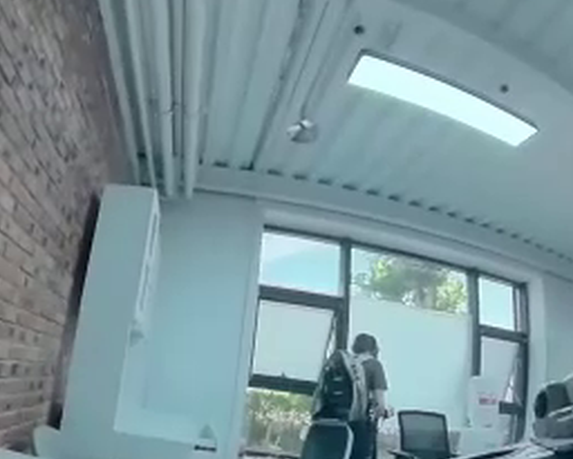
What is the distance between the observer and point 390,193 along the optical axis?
3.783m

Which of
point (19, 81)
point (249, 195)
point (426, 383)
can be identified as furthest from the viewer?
point (426, 383)

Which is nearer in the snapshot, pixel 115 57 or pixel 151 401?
pixel 115 57

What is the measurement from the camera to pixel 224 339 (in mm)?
2698

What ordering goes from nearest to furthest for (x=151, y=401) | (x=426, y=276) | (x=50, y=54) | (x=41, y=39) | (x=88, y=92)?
(x=41, y=39), (x=50, y=54), (x=88, y=92), (x=151, y=401), (x=426, y=276)

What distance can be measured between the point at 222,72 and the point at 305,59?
0.551 meters

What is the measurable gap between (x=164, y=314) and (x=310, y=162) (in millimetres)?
1904

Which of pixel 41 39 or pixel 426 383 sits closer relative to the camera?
pixel 41 39

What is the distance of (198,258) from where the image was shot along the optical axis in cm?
289.6

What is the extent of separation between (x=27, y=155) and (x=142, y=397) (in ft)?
6.834

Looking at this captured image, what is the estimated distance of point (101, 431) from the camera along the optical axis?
1.100 m

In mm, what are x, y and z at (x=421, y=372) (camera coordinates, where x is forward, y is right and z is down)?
(3633, 1557, 1460)

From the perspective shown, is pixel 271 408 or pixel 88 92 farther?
pixel 271 408

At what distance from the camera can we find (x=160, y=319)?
255.0 cm

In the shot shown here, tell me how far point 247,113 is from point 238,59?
51.0 cm

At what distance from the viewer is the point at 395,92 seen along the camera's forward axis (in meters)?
1.990

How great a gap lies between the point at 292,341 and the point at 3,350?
274.7cm

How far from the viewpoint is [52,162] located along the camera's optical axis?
3.464ft

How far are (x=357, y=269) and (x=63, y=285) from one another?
10.093ft

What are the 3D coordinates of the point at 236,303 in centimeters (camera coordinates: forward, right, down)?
(286.4, -41.1, 62.1)

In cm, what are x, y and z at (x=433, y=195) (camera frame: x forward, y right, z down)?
(379.8, 153.4, -38.3)

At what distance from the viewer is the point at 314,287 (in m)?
3.487

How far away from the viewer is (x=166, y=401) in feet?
7.526
